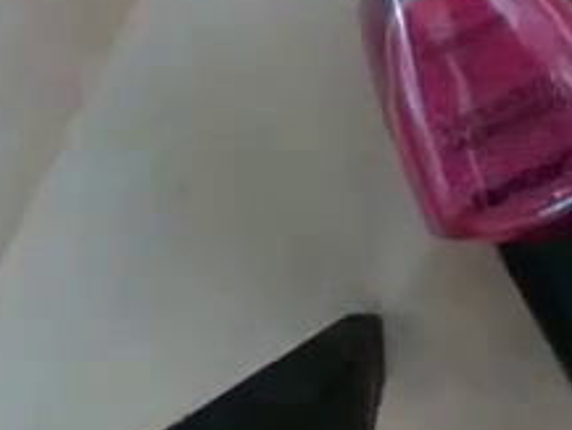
Tell me the distance from the viewpoint to the point at (90, 273). (in inches)
4.2 inches
Depth ordering question: the point at (156, 336) in front of the point at (446, 217) relative to the camera?
no
What's the camera's distance to the point at (449, 328)? (in inches)
3.9 inches
Can you tell how far the point at (125, 341) is from the camera? (in inches)
4.2 inches
In this image, is the point at (25, 275) over 2 inches away from the camera?
yes
